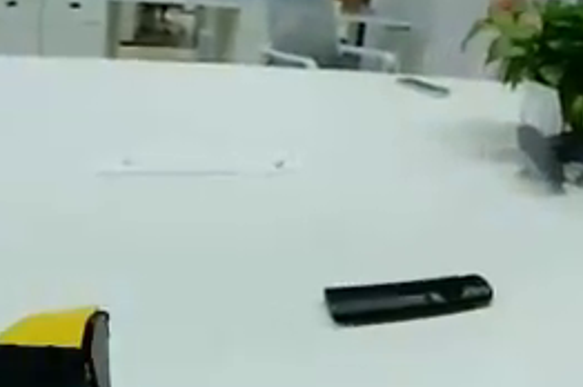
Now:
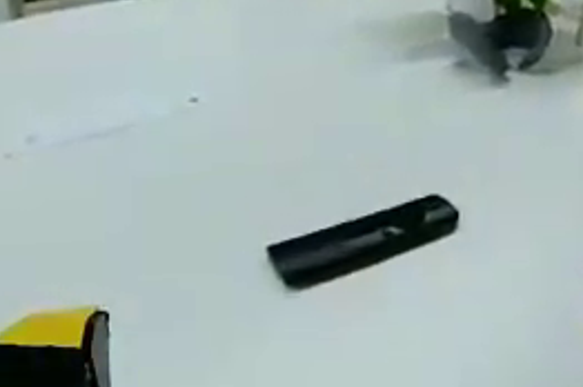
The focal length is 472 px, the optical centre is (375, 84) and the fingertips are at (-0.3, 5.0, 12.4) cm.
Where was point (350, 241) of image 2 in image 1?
[398, 298]
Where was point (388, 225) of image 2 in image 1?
[431, 292]
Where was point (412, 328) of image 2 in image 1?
[437, 375]
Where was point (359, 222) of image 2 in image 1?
[408, 284]
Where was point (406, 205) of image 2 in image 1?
[449, 279]
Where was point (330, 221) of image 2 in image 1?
[381, 280]
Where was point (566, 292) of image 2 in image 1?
[579, 368]
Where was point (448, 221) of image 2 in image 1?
[483, 298]
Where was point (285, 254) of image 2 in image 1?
[339, 298]
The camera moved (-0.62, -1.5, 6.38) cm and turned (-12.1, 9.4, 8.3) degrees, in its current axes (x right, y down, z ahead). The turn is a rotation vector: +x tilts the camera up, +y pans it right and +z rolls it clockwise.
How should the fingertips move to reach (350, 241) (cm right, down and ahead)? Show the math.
Same point in image 1: (398, 298)
Lens distortion: too large to triangulate
Depth by eye ≈ 32.4 cm
Right of the camera ≈ -1.8 cm
Down from the camera ≈ 11.2 cm
Offset = (right, down, depth) − fingertips = (-1.8, 11.2, 32.4) − (-0.3, 5.0, 12.4) = (-1.5, 6.2, 20.0) cm
Between the fingers? no
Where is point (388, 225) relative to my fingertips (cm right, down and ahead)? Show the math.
Same point in image 1: (431, 292)
Lens distortion: too large to triangulate
Depth by eye ≈ 34.3 cm
Right of the camera ≈ 0.9 cm
Down from the camera ≈ 10.6 cm
Offset = (right, down, depth) − fingertips = (0.9, 10.6, 34.3) − (-0.3, 5.0, 12.4) = (1.2, 5.6, 21.9) cm
Between the fingers? no
